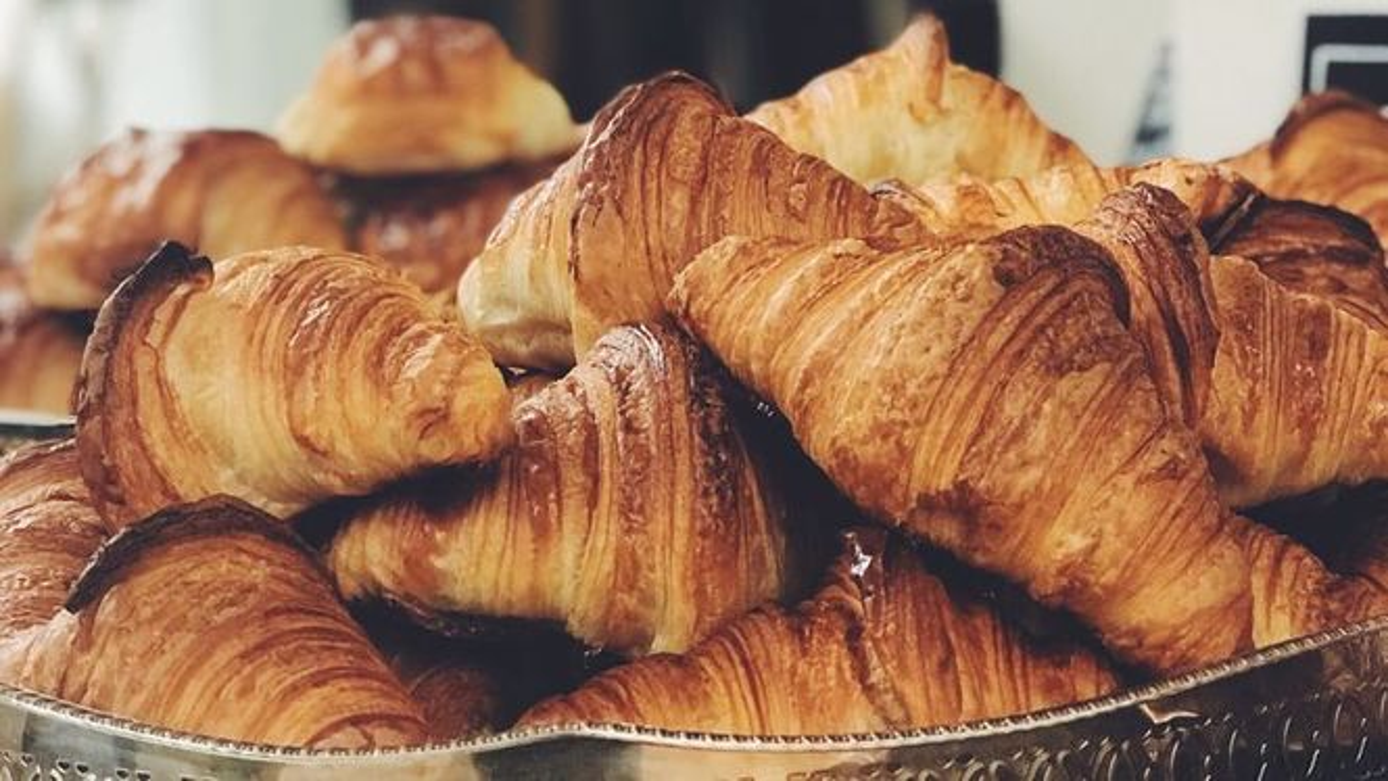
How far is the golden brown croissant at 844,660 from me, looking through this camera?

24.4 in

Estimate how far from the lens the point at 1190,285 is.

26.2 in

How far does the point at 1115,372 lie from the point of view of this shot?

24.4 in

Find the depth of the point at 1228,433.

26.4 in

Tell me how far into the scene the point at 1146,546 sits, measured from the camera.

24.4 in

